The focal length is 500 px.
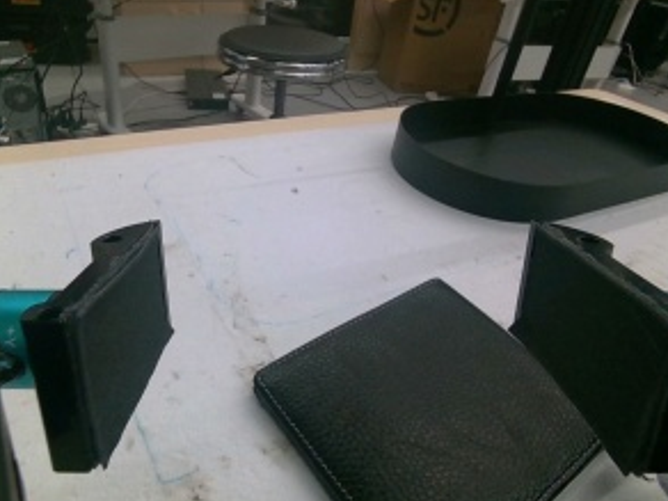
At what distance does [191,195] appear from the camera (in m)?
0.318

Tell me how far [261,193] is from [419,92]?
8.422 feet

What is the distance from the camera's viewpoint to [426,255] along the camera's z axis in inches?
11.88

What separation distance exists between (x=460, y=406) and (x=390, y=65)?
277.8 centimetres

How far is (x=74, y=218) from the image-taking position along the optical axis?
279mm

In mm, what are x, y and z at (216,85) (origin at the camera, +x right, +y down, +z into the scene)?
(-533, -741, 2195)

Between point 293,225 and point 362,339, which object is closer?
point 362,339

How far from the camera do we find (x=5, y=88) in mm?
1295

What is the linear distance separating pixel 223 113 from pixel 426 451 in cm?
208.9

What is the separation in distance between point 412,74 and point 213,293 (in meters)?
2.656

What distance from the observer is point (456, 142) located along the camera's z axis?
0.455 m

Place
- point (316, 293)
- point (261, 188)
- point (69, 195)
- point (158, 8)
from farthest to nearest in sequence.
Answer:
point (158, 8)
point (261, 188)
point (69, 195)
point (316, 293)

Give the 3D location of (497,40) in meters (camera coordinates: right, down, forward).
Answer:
(0.740, -0.960, 2.302)

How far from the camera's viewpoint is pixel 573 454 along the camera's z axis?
185mm

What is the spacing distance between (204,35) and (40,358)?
1929mm

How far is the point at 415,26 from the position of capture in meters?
2.514

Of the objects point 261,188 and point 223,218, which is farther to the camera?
point 261,188

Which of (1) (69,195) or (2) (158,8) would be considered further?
(2) (158,8)

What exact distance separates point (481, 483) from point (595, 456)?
0.206ft

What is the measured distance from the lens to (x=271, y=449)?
18.2cm

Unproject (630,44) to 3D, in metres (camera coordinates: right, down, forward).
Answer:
(2.088, -1.459, 3.633)

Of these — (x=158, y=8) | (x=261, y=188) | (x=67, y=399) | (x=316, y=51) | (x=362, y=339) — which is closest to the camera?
(x=67, y=399)

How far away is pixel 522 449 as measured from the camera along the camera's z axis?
18.2 centimetres
